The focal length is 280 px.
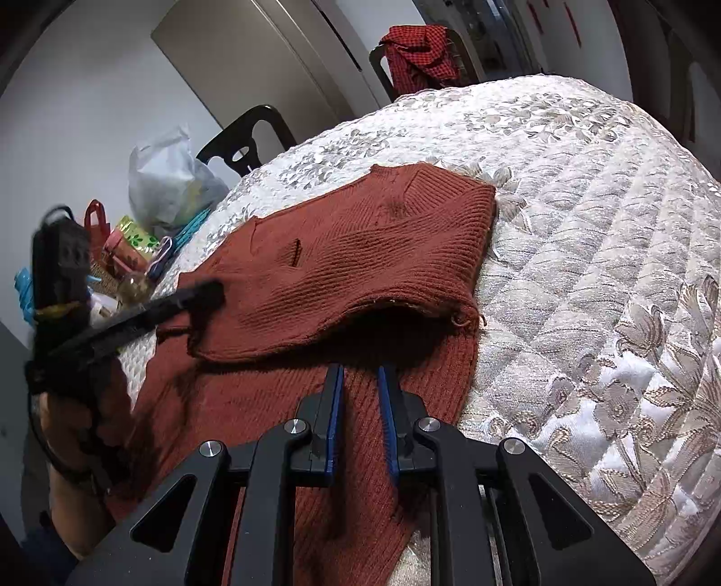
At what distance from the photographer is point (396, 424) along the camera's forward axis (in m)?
0.081

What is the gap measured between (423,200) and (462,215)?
0.045 metres

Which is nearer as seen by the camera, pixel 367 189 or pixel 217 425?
pixel 217 425

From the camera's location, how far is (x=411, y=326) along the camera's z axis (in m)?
0.131

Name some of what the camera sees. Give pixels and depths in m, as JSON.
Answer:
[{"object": "rust knit sweater", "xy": [360, 253], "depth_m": 0.168}]

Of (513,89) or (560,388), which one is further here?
(513,89)

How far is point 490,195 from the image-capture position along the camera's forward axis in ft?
0.497

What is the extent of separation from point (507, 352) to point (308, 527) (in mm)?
117

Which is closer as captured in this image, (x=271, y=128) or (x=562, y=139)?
(x=562, y=139)

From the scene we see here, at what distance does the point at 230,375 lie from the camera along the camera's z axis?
174 mm

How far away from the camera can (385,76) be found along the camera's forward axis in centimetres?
86.1

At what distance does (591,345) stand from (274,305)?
17.9cm

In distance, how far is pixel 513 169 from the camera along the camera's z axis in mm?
178

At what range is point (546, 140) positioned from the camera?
18.2 cm

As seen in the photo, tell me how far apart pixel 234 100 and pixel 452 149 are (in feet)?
4.049

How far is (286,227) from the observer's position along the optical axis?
0.281m

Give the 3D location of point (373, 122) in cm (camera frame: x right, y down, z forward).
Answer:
(2.9, -33.0, 43.3)

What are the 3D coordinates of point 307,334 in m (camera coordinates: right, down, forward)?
(-0.027, 0.017, 0.146)
